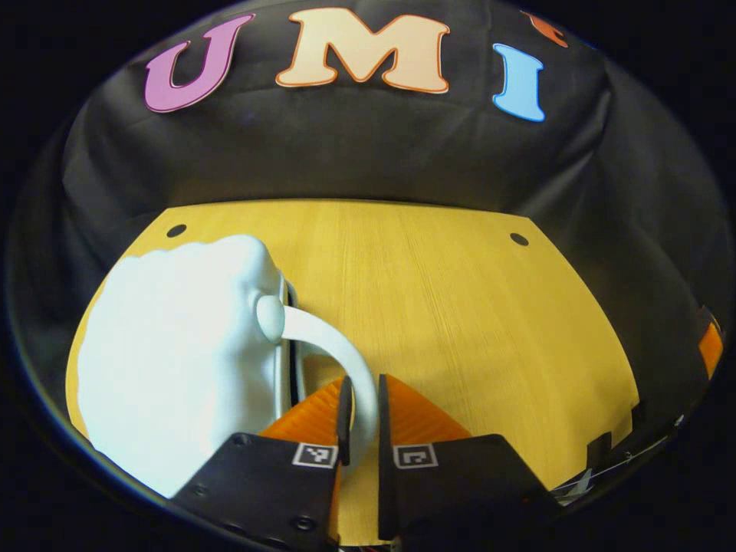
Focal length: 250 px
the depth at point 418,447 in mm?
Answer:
Around 65 mm.
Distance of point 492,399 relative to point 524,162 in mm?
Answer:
Around 644 mm.
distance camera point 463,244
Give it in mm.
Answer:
Around 505 mm.
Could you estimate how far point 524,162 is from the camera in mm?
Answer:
Around 499 mm.
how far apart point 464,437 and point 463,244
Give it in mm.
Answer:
Around 489 mm.
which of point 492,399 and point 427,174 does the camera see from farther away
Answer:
Point 427,174.
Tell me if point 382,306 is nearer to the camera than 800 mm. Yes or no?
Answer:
Yes.
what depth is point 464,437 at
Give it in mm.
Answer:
Around 73 mm.
